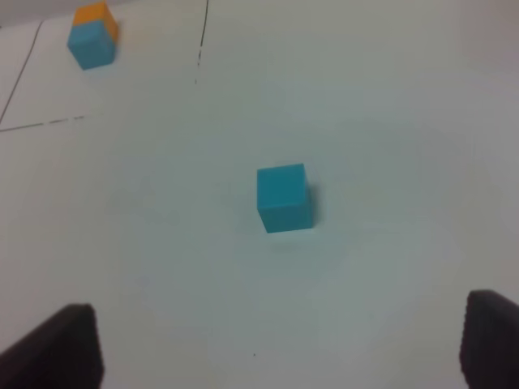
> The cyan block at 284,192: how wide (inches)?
about 1.7 inches
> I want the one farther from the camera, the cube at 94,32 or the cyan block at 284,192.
the cube
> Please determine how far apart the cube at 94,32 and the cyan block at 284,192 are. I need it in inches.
about 14.1 inches
